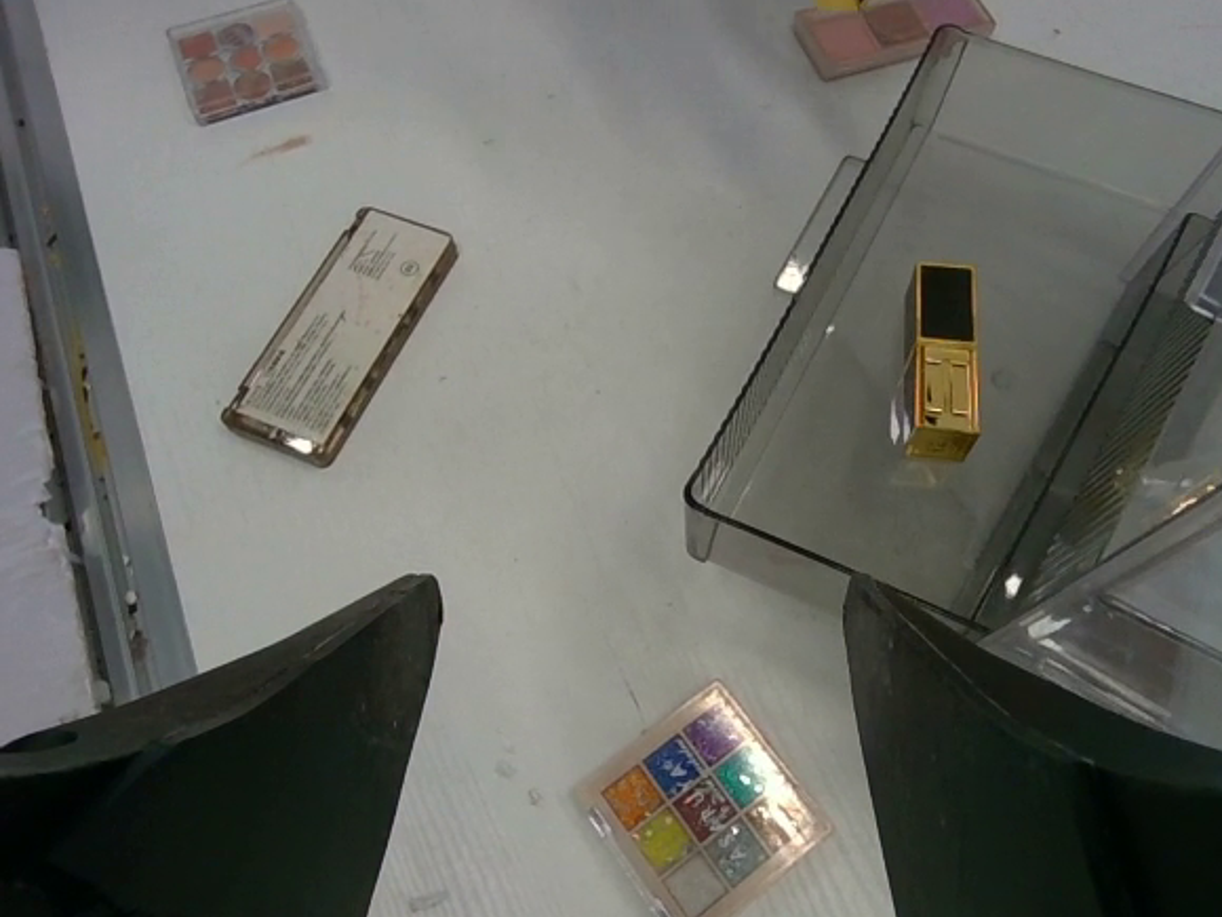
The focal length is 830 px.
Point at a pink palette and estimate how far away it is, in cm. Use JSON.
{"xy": [888, 32], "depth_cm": 46.1}
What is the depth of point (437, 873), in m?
0.301
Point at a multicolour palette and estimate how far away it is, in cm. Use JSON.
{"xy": [700, 806], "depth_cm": 30.8}
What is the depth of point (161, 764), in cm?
7.0
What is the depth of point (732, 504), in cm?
35.7
